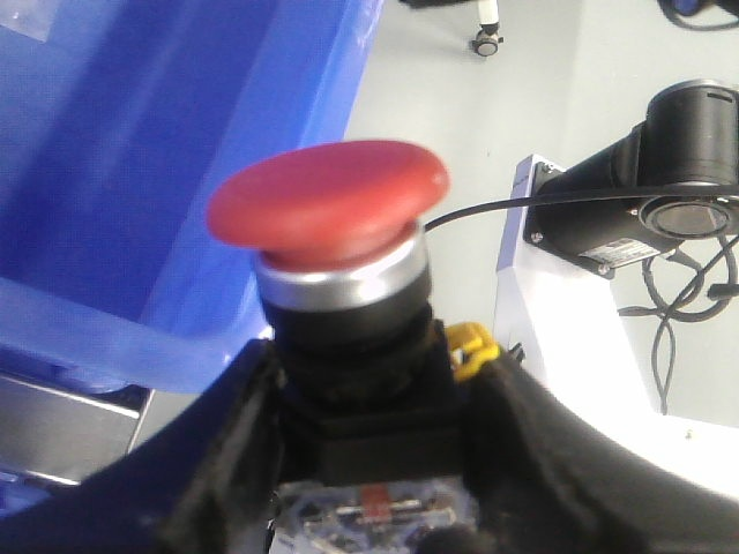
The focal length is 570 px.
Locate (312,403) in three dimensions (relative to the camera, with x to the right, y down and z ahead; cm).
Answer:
(-1.0, 2.7, 10.2)

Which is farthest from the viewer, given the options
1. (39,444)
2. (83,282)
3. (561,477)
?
(83,282)

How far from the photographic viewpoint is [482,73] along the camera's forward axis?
62.30 inches

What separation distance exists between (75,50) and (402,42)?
4.163 feet

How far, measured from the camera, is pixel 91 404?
0.885ft

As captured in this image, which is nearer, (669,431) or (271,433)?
(271,433)

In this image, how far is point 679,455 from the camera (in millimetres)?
436

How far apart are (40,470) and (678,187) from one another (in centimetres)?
37.6

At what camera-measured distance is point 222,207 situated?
0.290 feet

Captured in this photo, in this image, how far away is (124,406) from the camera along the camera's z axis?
0.28 metres

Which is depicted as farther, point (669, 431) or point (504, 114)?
point (504, 114)

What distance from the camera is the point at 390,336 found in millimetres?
95

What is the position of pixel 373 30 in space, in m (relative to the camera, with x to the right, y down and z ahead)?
(0.001, -0.088, 0.224)

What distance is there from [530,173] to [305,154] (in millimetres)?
415

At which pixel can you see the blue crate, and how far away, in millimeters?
[140, 173], 326 millimeters

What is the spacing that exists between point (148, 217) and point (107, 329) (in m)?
0.19

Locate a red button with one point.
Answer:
[329, 208]

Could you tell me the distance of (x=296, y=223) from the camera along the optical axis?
81 mm

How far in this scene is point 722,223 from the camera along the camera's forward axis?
367mm
